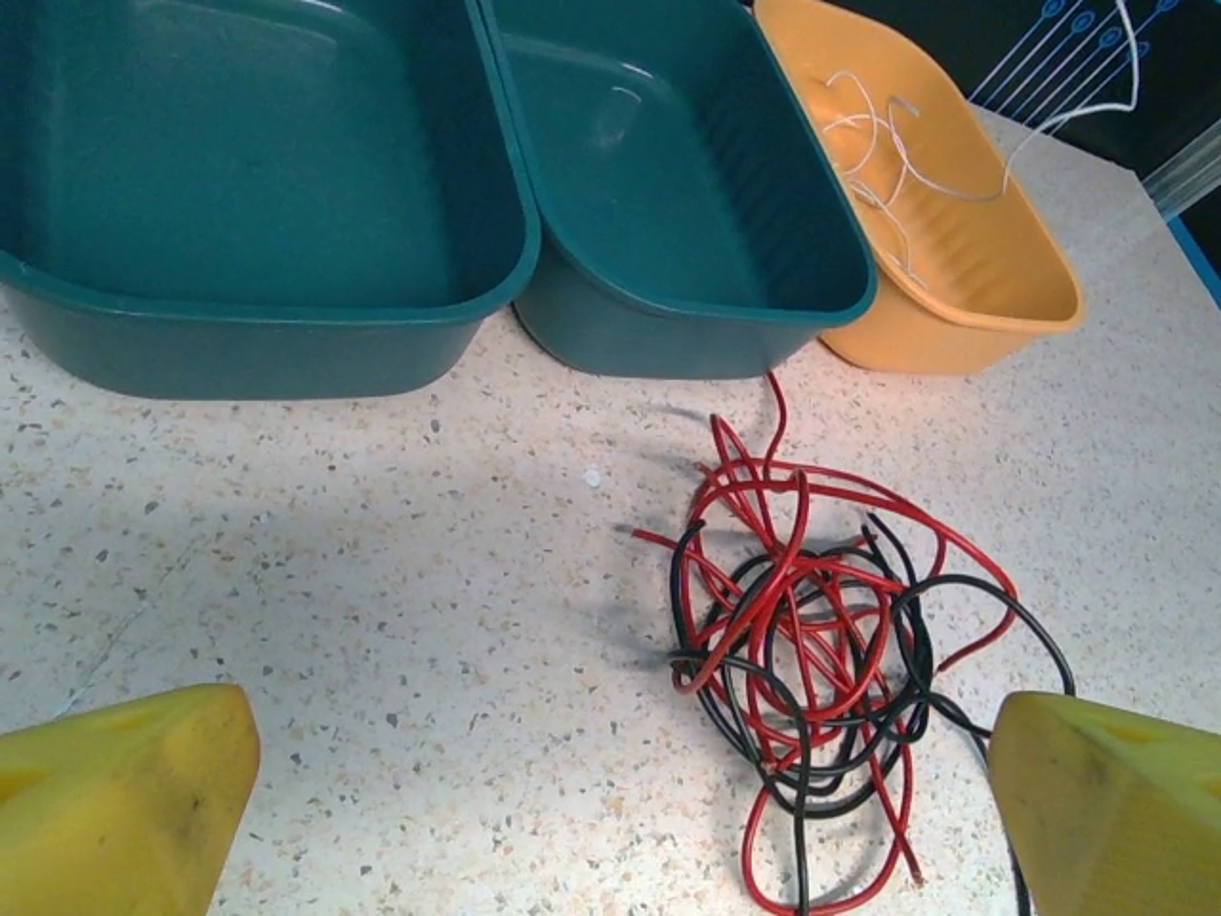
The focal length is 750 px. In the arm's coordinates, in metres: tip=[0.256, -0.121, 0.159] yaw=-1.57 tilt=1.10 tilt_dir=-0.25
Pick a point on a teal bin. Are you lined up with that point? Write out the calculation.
Teal bin: pixel (264, 199)
Where the gripper would land if lowered straight down: (391, 836)
Offset right in the picture ≈ -0.088 m
Offset up in the picture ≈ 0.216 m
Picture right, in the arm's axes = (cos(yaw), sin(yaw)) = (cos(-1.57), sin(-1.57)) = (0.001, -1.000)
Picture up, in the arm's axes = (-sin(yaw), cos(yaw)) = (1.000, 0.001)
Move = offset right × picture right + offset up × picture up = -0.088 × (0.001, -1.000) + 0.216 × (1.000, 0.001) = (0.216, 0.088) m
New position = tip + move = (0.256, -0.121) + (0.216, 0.088) = (0.472, -0.033) m
Length of the move = √(0.216² + 0.088²) = 0.233 m
Lined up (within 0.02 m)? 0.233 ≥ 0.02, so no
